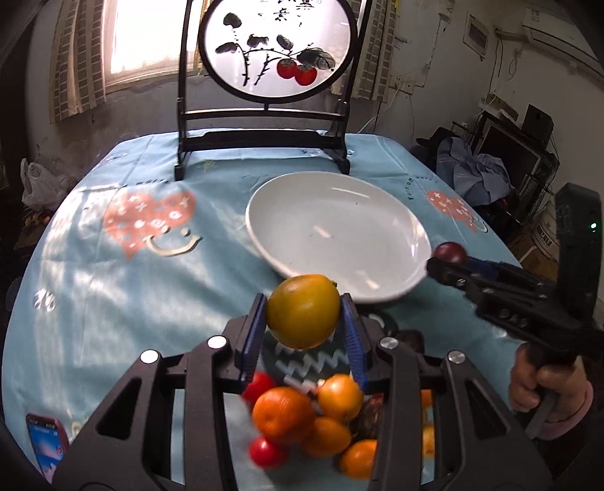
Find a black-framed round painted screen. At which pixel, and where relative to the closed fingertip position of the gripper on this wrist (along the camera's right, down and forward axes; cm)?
[277, 49], offset (-4.6, -39.2, 19.6)

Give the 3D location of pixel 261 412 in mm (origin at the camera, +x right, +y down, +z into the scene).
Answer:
(-27, 116, 122)

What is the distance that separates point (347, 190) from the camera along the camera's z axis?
0.393m

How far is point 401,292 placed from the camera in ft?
0.730

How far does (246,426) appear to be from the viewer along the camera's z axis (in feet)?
0.460

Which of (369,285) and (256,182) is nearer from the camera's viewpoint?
(369,285)

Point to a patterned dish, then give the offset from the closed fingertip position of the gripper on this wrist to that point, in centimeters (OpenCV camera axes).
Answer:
(310, 360), offset (0.8, 7.7, 6.4)

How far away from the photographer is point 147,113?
0.771m

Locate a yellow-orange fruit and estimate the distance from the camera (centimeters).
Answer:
(304, 309), 10.3 centimeters

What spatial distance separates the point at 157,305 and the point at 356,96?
1.011 m

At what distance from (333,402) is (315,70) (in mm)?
500

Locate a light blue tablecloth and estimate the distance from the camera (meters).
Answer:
(113, 272), 0.210 meters

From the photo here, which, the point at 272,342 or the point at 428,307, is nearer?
the point at 272,342

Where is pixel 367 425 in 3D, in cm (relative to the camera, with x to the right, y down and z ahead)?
(5.2, 14.9, 13.6)

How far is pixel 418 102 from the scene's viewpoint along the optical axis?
1.066 m

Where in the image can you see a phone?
(47, 442)

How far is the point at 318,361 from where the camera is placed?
0.195 metres

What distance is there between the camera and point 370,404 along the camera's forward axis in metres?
0.152

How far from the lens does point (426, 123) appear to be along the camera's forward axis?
1159mm

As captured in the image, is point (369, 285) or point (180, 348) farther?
point (369, 285)

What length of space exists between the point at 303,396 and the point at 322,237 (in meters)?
0.209

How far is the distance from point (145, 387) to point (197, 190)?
343 mm

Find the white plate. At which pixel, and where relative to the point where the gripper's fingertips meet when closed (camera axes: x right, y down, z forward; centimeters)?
(339, 226), offset (5.5, -5.4, 20.5)
